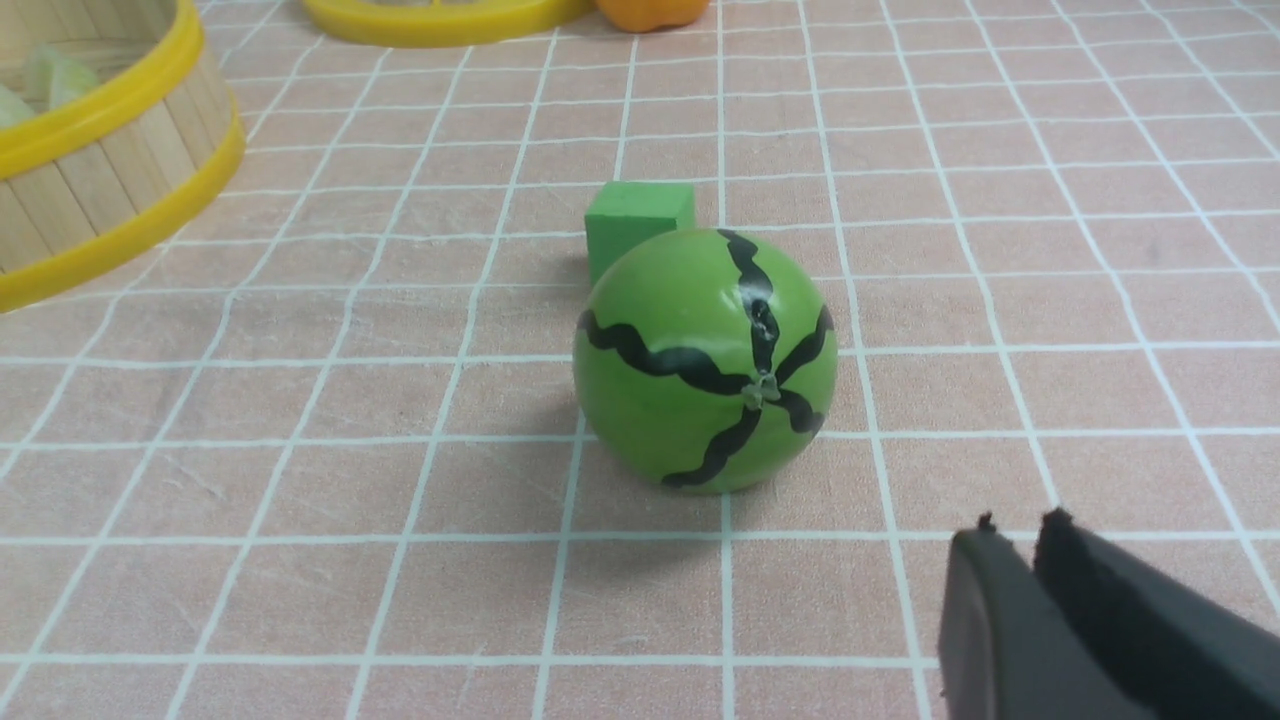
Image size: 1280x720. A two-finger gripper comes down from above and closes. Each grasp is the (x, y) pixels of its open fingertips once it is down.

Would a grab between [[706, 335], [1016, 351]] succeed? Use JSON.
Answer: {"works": false, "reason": "finger_hits_object"}

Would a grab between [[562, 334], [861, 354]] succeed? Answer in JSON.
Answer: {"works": true}

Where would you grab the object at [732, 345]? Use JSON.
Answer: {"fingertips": [[558, 398], [846, 324]]}

